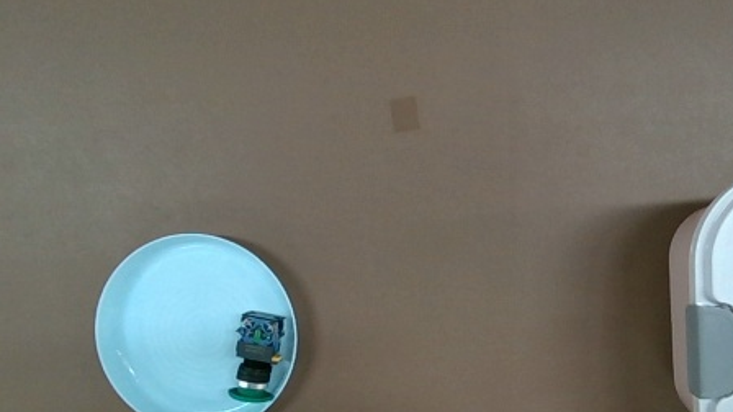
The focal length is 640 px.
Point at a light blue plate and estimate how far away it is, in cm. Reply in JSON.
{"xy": [172, 304], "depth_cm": 58.6}
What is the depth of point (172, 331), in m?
0.588
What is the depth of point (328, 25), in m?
0.556
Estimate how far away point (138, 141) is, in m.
0.570
